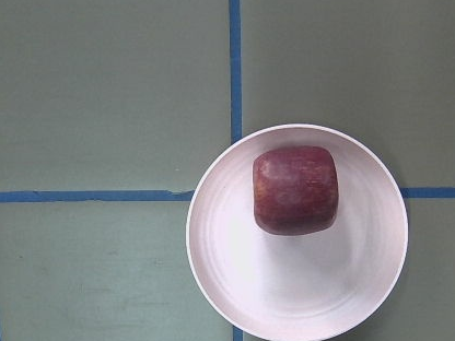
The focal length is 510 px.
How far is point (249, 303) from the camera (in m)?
0.482
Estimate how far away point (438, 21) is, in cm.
44.7
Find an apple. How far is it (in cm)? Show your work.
Location: (294, 178)
Edge pixels: (294, 147), (297, 234)
Size in the image = √((297 - 294)² + (234 - 147)²) = 87 px
Real size ≈ 7.0 cm
Distance from the camera = focal length · real size / size in the image = 510 · 7.0 / 87 = 41.0 cm
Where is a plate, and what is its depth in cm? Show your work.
Location: (294, 290)
Edge pixels: (186, 233), (407, 233)
Size in the image = 407 - 186 = 221 px
Real size ≈ 19.6 cm
Distance from the camera = focal length · real size / size in the image = 510 · 19.6 / 221 = 45.2 cm
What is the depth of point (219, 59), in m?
0.455
